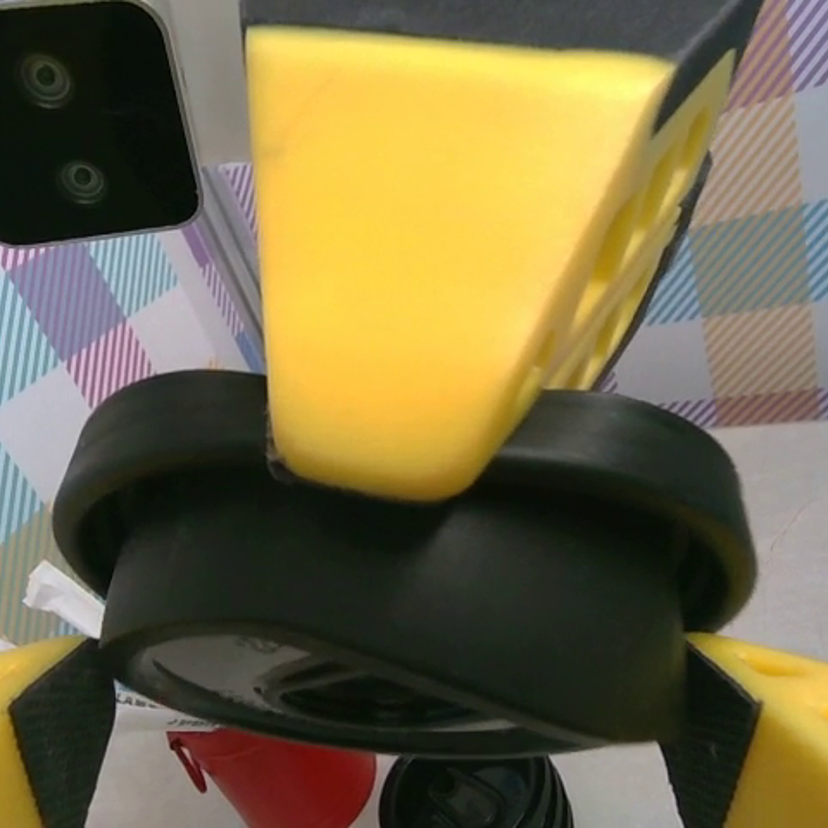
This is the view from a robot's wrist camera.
### would 17 inches of forward travel leave the gripper short of the red mug
No

### how much do we translate the arm in the plane at right angles to the fingers to target the red mug
2.0 inches to the left and 10.9 inches down

